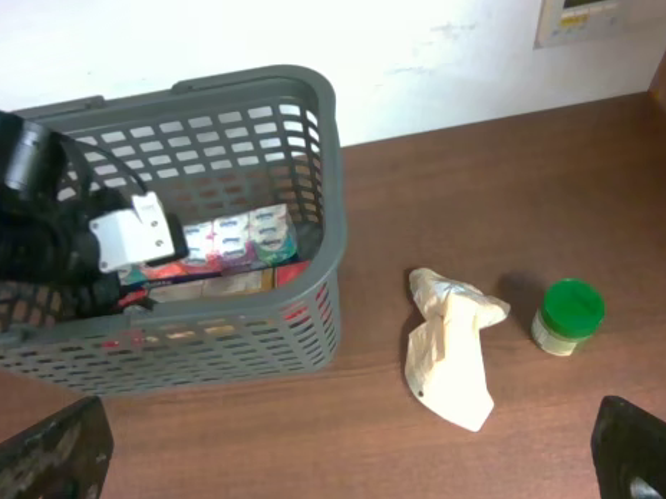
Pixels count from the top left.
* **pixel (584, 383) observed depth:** 21.3 inches.
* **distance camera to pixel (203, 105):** 21.1 inches.
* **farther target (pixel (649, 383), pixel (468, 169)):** Pixel (468, 169).
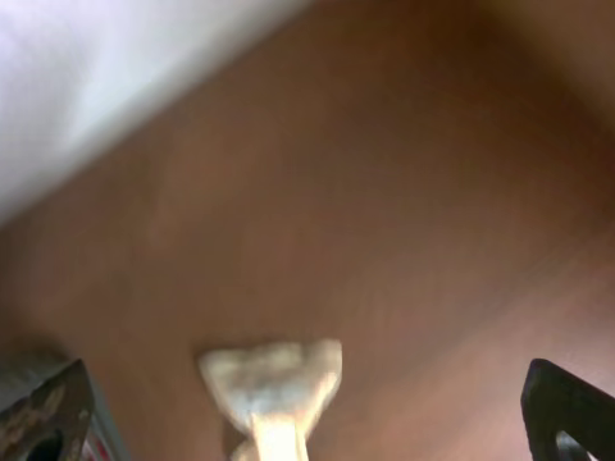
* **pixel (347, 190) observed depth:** 17.4 inches.
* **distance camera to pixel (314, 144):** 18.0 inches.
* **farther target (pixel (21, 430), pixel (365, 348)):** Pixel (365, 348).
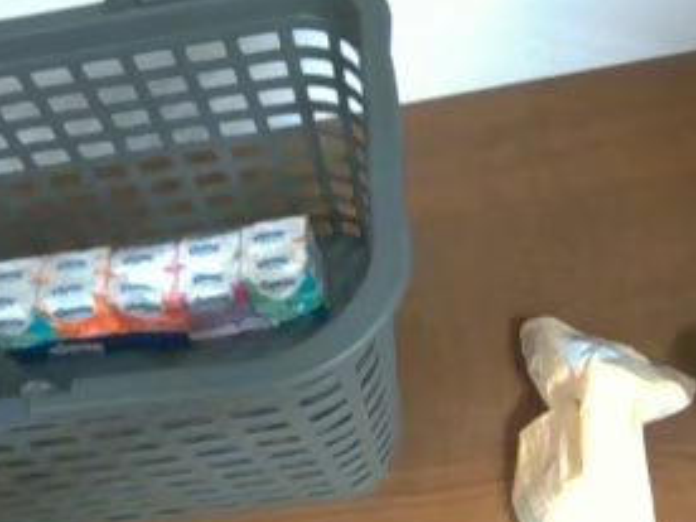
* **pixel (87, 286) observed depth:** 25.5 inches.
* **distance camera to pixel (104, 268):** 25.7 inches.
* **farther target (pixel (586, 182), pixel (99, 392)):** Pixel (586, 182).
